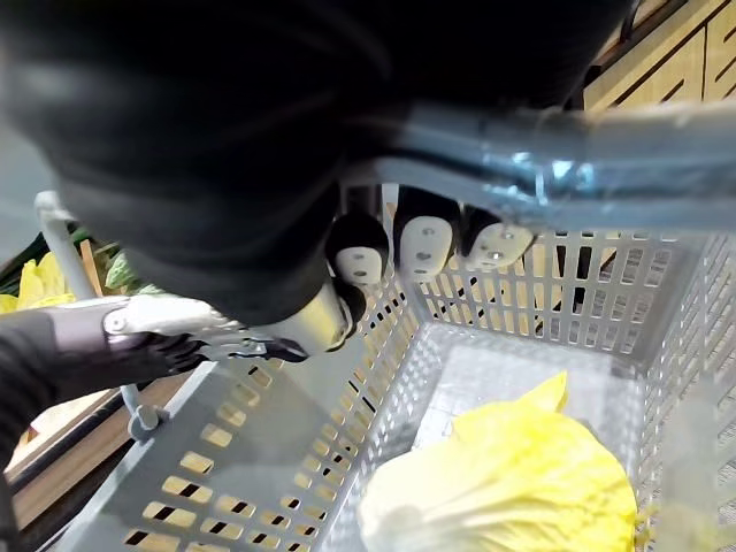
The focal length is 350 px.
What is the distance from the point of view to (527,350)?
0.35 m

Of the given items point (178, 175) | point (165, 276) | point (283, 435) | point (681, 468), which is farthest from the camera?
point (283, 435)

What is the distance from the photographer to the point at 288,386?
265mm

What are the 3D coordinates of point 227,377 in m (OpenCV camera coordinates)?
(-0.085, 0.057, 0.225)

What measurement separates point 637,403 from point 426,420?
0.590ft

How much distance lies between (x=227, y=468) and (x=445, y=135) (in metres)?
0.24

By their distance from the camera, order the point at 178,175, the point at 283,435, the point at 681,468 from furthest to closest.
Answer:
the point at 283,435 → the point at 681,468 → the point at 178,175

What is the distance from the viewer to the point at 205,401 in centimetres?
21.5

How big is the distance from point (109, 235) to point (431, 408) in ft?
1.12

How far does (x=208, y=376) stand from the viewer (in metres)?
0.21

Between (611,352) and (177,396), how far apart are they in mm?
354

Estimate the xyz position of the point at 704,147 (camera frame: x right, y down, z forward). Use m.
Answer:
(0.054, -0.022, 0.053)

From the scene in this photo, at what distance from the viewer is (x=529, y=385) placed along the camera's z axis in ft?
1.09

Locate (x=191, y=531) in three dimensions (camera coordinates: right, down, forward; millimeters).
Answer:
(-102, 148, 210)

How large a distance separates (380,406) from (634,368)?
232 millimetres

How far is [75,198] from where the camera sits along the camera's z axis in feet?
0.18

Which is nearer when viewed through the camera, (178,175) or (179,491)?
(178,175)

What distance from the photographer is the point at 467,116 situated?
0.06m

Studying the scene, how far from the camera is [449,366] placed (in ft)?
1.21

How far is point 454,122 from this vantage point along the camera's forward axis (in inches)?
2.47

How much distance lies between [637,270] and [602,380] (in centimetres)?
11.2

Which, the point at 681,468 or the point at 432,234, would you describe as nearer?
the point at 432,234

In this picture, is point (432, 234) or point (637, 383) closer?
point (432, 234)
